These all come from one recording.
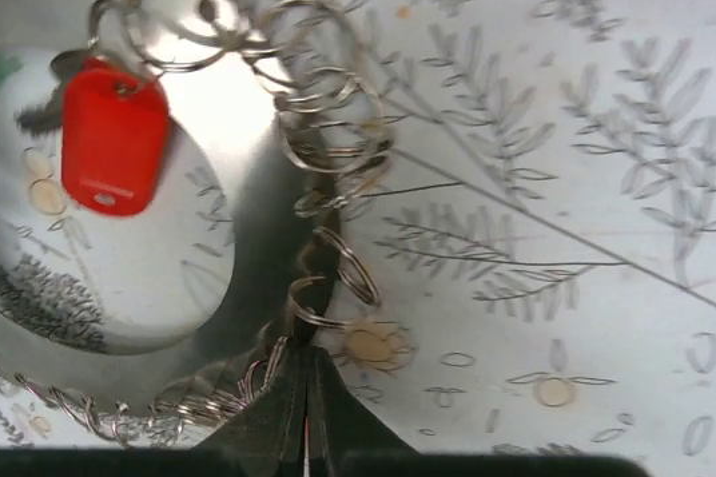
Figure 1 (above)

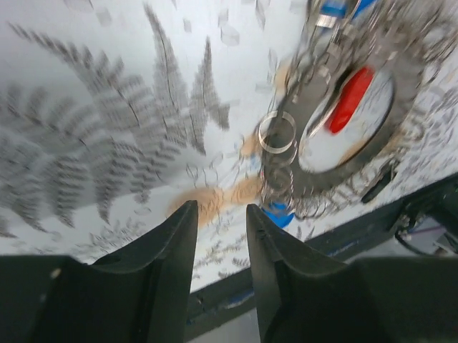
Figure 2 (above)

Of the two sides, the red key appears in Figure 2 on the right.
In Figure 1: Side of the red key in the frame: left.
